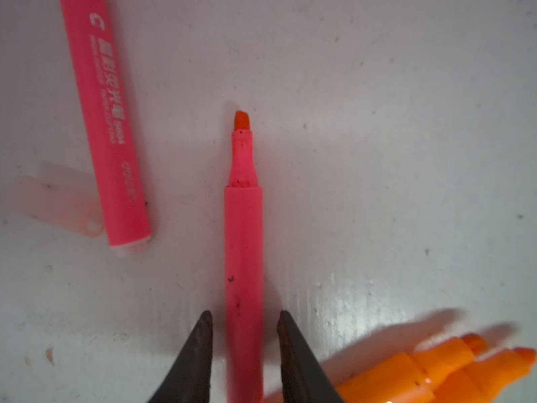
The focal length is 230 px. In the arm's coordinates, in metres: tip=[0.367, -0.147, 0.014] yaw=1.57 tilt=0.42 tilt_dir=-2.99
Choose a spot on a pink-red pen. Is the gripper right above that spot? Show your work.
Pink-red pen: pixel (243, 226)
Going straight down, the gripper lands at: (242, 328)
Gap right in the picture ≈ 0.001 m
Gap up in the picture ≈ 0.042 m
Picture right, in the arm's axes = (cos(yaw), sin(yaw)) = (cos(1.57), sin(1.57)) = (0.001, 1.000)
Picture up, in the arm's axes = (-sin(yaw), cos(yaw)) = (-1.000, 0.001)
Move = gap right × picture right + gap up × picture up = 0.001 × (0.001, 1.000) + 0.042 × (-1.000, 0.001) = (-0.042, 0.001) m
Target = tip + move = (0.367, -0.147) + (-0.042, 0.001) = (0.325, -0.146) m
Distance to move = √((-0.042)² + 0.001²) = 0.042 m
Lined up (within 0.02 m)? 0.042 ≥ 0.02, so no
